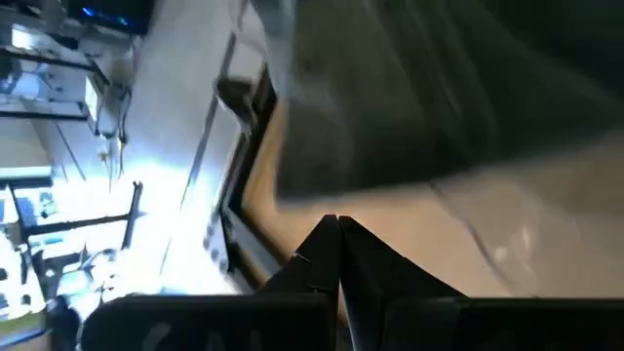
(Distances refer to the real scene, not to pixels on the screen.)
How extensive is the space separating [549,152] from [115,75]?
306.3cm

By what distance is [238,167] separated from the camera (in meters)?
0.395

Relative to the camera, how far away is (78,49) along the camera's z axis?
2.487m

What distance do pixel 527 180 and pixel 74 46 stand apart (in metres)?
3.180

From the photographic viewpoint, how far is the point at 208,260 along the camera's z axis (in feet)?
1.455

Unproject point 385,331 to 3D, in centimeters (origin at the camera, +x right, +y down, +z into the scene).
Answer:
(1.4, 3.0, 6.1)

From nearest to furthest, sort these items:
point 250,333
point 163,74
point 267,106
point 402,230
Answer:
point 250,333 → point 402,230 → point 267,106 → point 163,74

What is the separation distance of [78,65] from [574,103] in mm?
3255

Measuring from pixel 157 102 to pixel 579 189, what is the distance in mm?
2384

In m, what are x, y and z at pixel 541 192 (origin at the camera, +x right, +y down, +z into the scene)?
(0.147, 0.009, 0.203)

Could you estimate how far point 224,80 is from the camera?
0.390 m

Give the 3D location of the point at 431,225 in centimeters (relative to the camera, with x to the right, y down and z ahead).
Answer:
(9.3, 3.8, 25.1)

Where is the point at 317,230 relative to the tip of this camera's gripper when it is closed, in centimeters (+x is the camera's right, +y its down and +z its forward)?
(-0.9, -0.4, -1.8)

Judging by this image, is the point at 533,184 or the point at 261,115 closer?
the point at 533,184

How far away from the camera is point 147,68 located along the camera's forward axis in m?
2.225

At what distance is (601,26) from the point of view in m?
0.173

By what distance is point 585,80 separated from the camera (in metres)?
0.180

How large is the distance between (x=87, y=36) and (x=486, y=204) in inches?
108.79

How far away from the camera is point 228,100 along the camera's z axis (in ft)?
1.221

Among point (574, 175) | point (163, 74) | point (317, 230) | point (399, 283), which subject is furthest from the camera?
point (163, 74)

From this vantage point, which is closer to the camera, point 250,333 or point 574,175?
point 250,333

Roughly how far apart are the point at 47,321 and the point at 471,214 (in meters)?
2.259

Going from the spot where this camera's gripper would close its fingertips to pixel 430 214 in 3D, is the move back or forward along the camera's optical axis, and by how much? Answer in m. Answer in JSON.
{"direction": "forward", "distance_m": 0.141}

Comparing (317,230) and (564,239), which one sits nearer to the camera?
(317,230)

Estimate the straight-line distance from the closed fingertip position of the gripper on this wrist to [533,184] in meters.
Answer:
0.165

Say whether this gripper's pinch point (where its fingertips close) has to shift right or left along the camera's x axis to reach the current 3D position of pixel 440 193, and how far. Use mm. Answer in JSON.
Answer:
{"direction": "right", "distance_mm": 87}

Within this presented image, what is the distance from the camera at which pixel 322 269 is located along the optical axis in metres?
0.067
